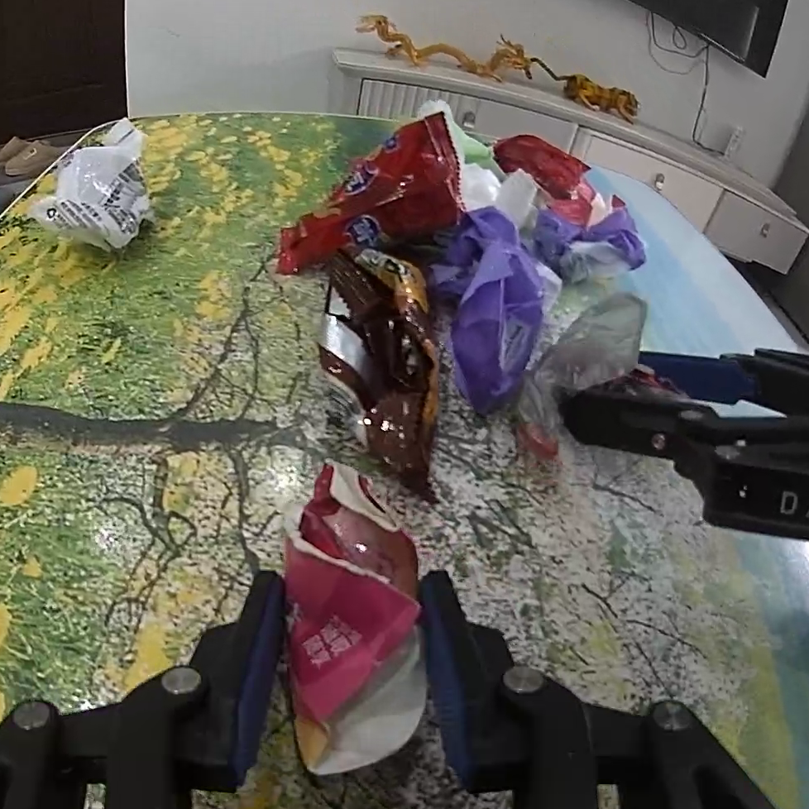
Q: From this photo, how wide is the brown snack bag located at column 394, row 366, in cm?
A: ~3.9 cm
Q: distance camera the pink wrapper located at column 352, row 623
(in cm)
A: ~10.5 cm
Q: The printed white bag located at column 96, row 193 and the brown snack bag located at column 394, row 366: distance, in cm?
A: ~18.1 cm
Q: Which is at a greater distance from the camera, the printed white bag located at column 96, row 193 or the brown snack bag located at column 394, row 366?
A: the printed white bag
